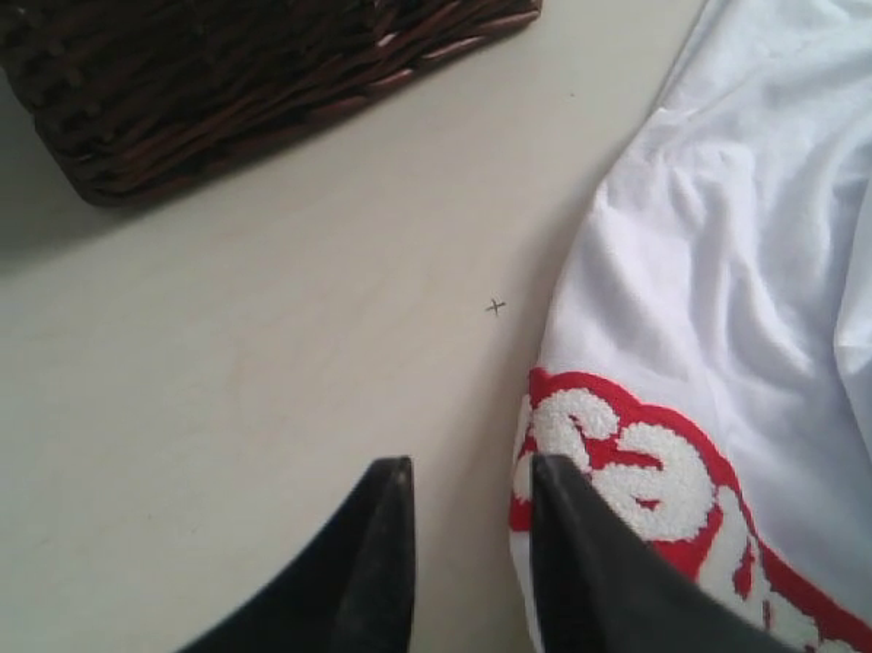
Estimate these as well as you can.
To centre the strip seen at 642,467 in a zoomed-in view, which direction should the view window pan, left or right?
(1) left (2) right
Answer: (2) right
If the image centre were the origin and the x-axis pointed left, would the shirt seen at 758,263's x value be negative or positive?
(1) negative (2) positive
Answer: (1) negative
